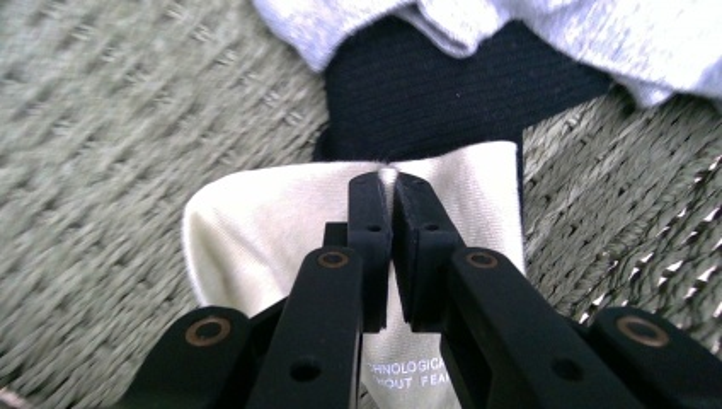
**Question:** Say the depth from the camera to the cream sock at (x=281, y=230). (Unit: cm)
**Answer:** 11.1

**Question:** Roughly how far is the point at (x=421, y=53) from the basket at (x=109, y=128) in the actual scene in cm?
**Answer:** 10.5

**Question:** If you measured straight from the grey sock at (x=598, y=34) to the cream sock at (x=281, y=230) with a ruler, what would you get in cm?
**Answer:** 11.7

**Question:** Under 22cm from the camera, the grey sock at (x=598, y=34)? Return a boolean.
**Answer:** true

